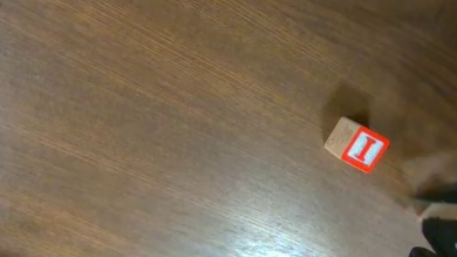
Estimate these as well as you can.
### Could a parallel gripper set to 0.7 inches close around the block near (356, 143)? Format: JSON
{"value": false}

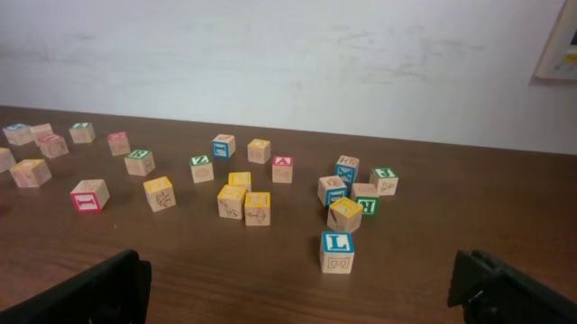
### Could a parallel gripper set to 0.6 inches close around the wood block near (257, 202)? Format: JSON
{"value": false}

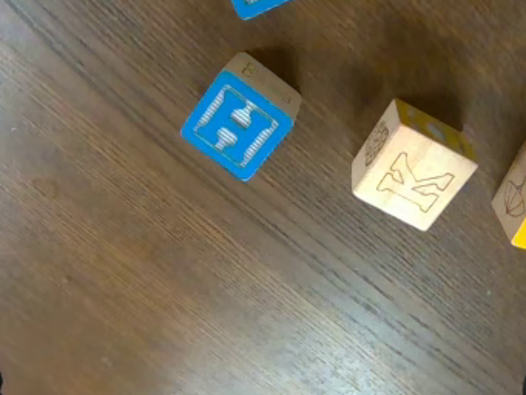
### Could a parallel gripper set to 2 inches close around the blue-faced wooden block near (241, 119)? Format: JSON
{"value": true}

